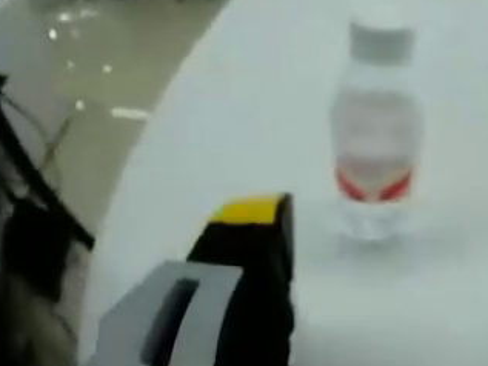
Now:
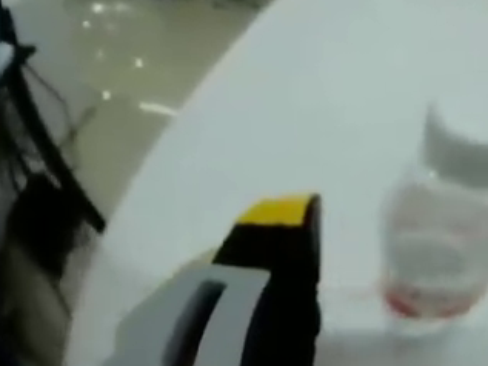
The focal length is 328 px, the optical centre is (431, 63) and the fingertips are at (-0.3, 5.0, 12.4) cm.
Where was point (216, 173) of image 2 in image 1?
[192, 174]
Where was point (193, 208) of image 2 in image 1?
[173, 211]
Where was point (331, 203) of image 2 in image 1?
[303, 198]
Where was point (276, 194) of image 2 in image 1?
[247, 194]
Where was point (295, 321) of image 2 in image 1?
[268, 317]
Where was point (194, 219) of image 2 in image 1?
[175, 222]
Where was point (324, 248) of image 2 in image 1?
[296, 245]
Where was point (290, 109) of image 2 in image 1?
[258, 105]
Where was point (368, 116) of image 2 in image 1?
[337, 105]
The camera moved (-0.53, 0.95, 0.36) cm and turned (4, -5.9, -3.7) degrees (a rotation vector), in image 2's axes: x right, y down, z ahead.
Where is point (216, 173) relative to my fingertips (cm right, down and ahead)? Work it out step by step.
Match in image 1: (192, 174)
Lens distortion: too large to triangulate
Depth by eye ~ 23.8 cm
Right of the camera ~ -19.4 cm
Down from the camera ~ 9.9 cm
Offset = (right, down, depth) - fingertips = (-19.4, 9.9, 23.8) - (-0.3, 5.0, 12.4) = (-19.1, 4.9, 11.4) cm
Between the fingers? no
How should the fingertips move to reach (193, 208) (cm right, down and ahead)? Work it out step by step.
Match in image 1: (173, 211)
Lens distortion: too large to triangulate
Depth by eye ~ 19.8 cm
Right of the camera ~ -19.7 cm
Down from the camera ~ 12.0 cm
Offset = (right, down, depth) - fingertips = (-19.7, 12.0, 19.8) - (-0.3, 5.0, 12.4) = (-19.4, 7.0, 7.4) cm
Between the fingers? no
